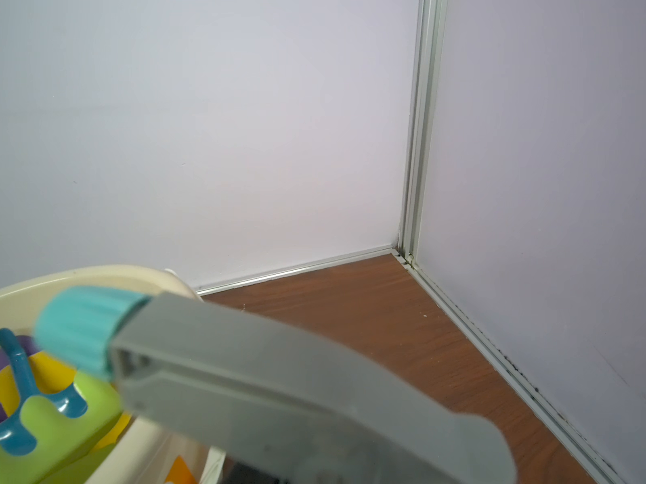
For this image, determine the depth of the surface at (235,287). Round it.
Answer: 51 cm
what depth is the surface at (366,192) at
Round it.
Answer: 55 cm
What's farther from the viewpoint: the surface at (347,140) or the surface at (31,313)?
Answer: the surface at (347,140)
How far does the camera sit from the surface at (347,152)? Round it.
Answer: 50 cm
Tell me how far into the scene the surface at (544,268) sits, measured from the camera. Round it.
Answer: 31 cm
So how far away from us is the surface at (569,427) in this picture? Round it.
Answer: 29 cm
